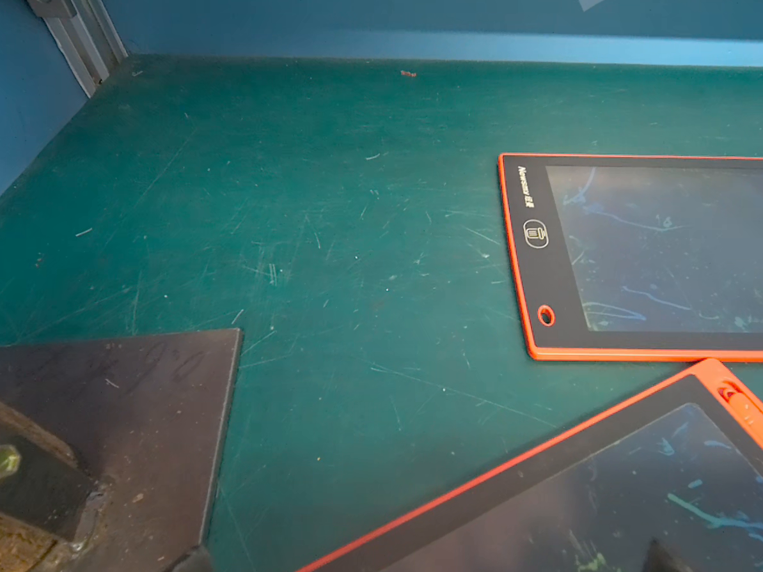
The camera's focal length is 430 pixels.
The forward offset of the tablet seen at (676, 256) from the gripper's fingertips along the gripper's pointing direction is one hundred forty-seven millimetres.
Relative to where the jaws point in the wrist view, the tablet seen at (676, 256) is ten millimetres up.
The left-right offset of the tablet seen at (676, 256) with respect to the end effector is one hundred twenty-eight millimetres to the right.
